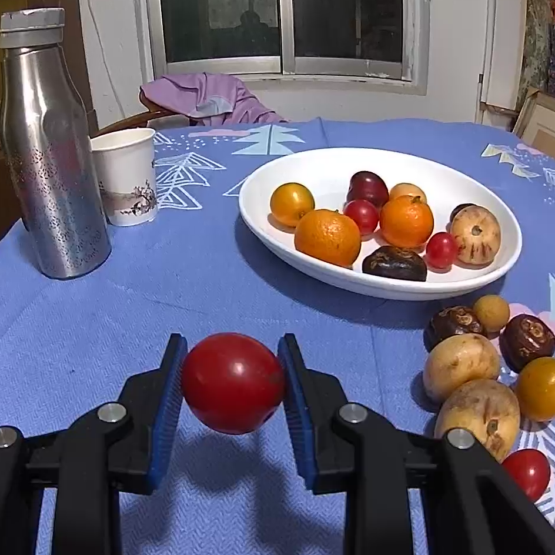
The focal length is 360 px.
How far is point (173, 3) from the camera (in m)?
1.240
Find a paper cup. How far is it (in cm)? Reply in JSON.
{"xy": [123, 156], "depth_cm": 30.5}
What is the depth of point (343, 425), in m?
0.072
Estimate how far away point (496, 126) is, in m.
1.263
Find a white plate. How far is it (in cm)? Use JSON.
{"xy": [326, 170], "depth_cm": 38.5}
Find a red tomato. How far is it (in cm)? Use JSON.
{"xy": [231, 379], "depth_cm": 9.7}
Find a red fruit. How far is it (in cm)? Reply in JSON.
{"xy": [358, 210], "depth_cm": 28.0}
